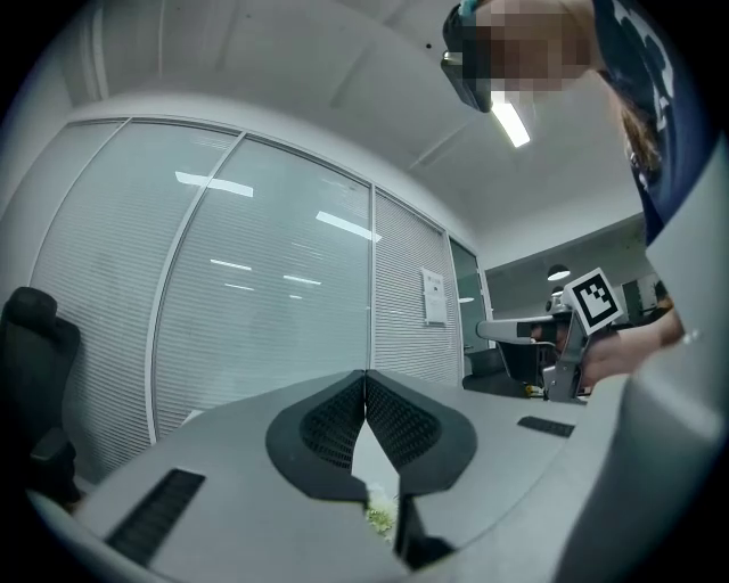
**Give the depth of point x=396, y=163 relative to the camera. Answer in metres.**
about 1.788m

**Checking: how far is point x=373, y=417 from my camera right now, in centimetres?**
about 9.5cm

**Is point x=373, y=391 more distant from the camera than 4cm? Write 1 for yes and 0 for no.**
1

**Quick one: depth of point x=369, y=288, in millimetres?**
about 1097mm

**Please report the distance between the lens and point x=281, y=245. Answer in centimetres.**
about 85.3cm

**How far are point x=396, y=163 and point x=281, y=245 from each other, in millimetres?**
about 1791mm

